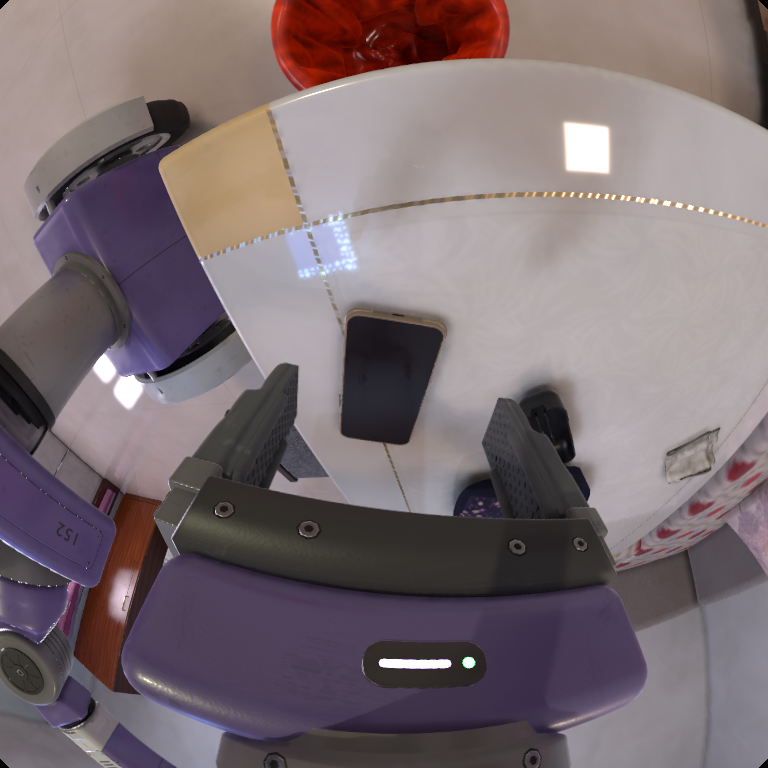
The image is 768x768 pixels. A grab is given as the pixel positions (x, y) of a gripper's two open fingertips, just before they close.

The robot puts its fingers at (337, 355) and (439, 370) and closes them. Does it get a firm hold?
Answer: Yes

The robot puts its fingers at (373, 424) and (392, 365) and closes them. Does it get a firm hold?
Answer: No

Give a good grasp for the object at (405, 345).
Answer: [[336, 378], [431, 392]]

